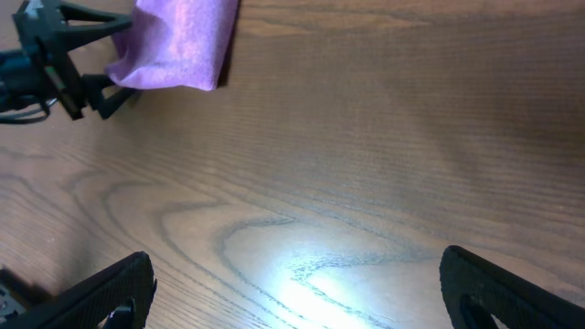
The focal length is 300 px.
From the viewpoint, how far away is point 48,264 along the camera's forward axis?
0.44 metres

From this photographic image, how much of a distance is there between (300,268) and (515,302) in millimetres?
211

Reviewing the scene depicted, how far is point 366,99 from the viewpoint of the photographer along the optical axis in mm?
254

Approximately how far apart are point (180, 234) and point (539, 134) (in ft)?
1.09

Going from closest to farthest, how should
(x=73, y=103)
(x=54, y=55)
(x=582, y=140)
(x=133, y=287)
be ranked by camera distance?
(x=133, y=287) → (x=582, y=140) → (x=54, y=55) → (x=73, y=103)

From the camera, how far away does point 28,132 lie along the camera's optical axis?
53.1 centimetres

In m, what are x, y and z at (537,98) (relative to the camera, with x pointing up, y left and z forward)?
(0.044, -0.168, 0.199)

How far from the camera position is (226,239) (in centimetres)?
29.9

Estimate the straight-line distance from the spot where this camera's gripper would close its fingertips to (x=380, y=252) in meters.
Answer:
0.16

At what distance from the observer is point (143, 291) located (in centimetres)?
9.2

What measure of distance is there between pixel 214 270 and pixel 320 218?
127mm

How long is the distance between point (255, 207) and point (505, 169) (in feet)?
0.67

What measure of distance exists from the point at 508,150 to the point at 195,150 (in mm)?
291

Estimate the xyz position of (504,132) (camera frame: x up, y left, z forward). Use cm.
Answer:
(2.1, -14.9, 20.5)

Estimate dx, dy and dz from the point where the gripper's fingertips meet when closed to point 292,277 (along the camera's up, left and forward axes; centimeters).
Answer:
(-6.6, -0.2, 16.7)

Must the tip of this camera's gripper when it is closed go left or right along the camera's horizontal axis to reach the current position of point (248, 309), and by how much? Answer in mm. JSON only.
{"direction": "left", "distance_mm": 39}

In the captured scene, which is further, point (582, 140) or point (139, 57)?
point (139, 57)

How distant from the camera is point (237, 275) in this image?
287 mm

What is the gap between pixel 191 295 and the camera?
31.0 centimetres

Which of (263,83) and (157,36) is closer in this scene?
(263,83)

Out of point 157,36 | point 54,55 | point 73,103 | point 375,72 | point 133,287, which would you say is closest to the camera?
point 133,287

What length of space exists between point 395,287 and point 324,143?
0.421ft

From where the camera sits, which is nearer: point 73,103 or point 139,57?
point 73,103

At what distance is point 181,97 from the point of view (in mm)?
359

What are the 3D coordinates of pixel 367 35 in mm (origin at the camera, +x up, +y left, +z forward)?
(113, -69, 261)

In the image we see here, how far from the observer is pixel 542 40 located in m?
0.20

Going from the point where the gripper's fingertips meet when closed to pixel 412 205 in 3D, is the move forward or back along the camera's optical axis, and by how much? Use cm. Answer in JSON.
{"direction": "forward", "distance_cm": 13.0}
